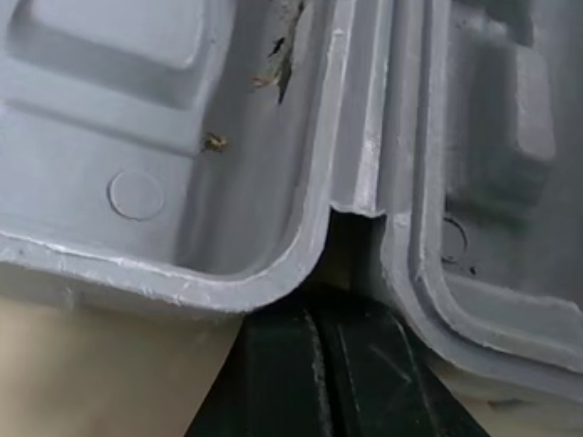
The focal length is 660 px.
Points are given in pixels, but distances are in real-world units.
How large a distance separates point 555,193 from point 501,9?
40 mm

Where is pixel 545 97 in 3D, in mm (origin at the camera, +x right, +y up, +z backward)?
(43, 20, -116)

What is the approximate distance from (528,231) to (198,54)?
0.203ft

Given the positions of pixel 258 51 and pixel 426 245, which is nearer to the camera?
pixel 426 245

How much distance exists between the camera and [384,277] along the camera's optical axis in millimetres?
77

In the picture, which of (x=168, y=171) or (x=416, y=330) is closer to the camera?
(x=416, y=330)

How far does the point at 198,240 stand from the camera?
0.10 metres

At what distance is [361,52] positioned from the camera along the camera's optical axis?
0.288 feet

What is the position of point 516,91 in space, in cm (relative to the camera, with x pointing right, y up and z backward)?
(3.8, 2.1, -11.5)

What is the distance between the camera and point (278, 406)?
0.06 meters

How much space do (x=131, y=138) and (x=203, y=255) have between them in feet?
0.07

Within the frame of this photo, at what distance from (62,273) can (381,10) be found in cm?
5.5

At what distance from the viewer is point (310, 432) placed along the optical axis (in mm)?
61

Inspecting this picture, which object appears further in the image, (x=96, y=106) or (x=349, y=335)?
(x=96, y=106)

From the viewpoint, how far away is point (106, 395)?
92mm

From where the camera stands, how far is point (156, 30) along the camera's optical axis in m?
0.10

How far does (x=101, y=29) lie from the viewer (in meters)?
0.10

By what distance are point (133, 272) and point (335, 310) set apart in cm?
2.3

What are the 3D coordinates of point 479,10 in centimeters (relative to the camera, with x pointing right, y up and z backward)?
(3.6, 4.0, -13.1)

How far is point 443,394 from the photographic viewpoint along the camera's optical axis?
0.218ft

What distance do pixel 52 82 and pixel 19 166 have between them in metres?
0.01
